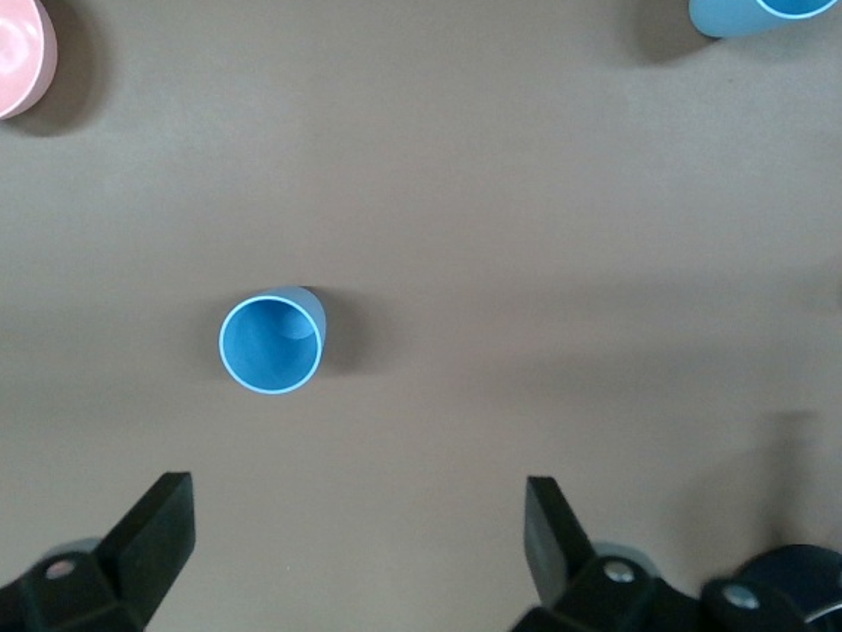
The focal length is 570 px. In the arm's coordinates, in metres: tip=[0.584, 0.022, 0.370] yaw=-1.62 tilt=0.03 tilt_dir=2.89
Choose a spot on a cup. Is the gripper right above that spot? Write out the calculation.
Cup: pixel (273, 333)
Spot straight below the gripper: (389, 288)
Offset right in the image ≈ -0.107 m
Offset up in the image ≈ -0.038 m
Image right, in the arm's axes = (cos(yaw), sin(yaw)) = (cos(-1.62), sin(-1.62)) = (-0.049, -0.999)
Image up, in the arm's axes = (-sin(yaw), cos(yaw)) = (0.999, -0.049)
Move = offset right × image right + offset up × image up = -0.107 × (-0.049, -0.999) + (-0.038) × (0.999, -0.049) = (-0.033, 0.109) m
New position = tip + move = (0.584, 0.022) + (-0.033, 0.109) = (0.551, 0.131) m
Distance to move = √((-0.033)² + 0.109²) = 0.114 m
Lined up (within 0.02 m)? 0.114 ≥ 0.02, so no
